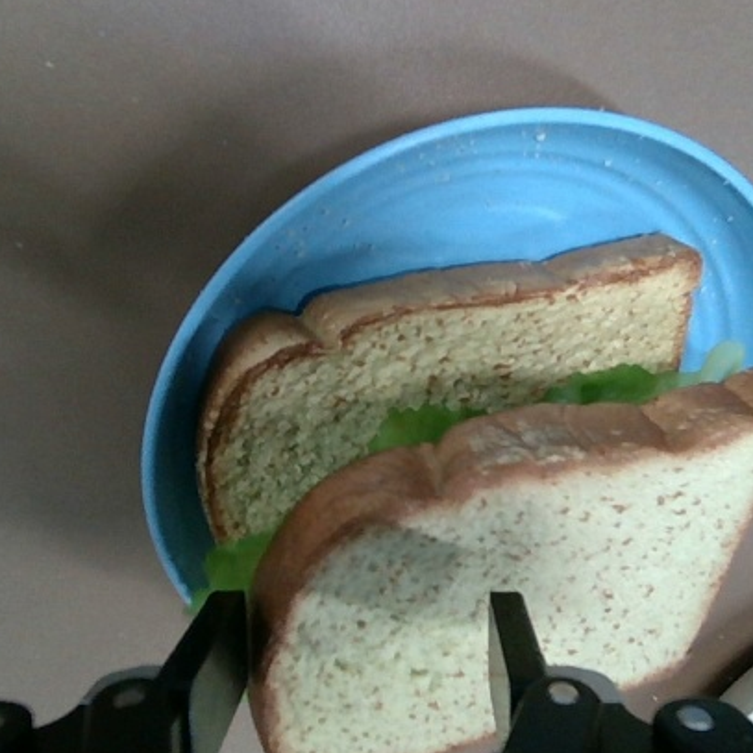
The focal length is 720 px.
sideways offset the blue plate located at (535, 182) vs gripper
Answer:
0.043 m right.
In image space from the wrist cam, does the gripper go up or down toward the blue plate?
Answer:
Up.
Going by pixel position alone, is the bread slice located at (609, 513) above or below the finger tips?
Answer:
Above.
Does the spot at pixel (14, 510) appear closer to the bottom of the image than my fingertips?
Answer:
No.
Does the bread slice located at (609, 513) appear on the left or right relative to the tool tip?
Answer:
Right.
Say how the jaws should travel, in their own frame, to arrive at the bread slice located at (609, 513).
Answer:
0.058 m right, 0.023 m up, 0.011 m forward.
